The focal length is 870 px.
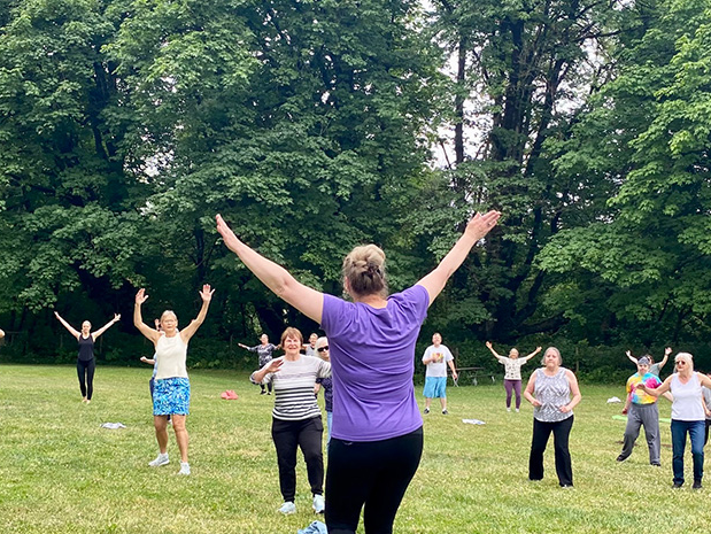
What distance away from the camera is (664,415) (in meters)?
23.5

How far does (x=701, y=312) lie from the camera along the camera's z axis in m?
35.2

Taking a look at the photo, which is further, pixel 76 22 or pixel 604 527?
pixel 76 22

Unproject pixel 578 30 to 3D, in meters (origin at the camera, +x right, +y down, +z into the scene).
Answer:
(9.50, -10.07, 38.44)

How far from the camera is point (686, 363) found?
41.3 ft

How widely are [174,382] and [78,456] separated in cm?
244

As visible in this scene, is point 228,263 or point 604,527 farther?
point 228,263

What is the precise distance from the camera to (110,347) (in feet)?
133

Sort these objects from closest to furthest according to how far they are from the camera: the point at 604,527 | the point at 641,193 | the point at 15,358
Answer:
1. the point at 604,527
2. the point at 641,193
3. the point at 15,358

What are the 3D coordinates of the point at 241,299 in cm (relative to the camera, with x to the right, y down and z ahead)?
(-534, 153, 4057)

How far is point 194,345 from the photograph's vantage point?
40624 mm

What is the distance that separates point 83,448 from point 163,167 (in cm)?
2746

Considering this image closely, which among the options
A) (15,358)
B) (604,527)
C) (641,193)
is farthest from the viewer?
(15,358)

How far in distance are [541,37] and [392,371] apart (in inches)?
1417

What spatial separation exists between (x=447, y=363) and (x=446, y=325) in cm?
1399

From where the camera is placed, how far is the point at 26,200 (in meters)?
38.9

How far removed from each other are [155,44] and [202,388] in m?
14.7

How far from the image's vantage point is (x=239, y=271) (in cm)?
3775

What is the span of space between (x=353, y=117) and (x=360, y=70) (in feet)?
6.89

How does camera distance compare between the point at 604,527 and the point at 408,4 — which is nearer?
the point at 604,527

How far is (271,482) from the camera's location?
36.2 feet

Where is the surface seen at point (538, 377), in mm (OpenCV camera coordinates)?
(2530, 1543, 12136)

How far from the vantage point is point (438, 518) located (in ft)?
30.1
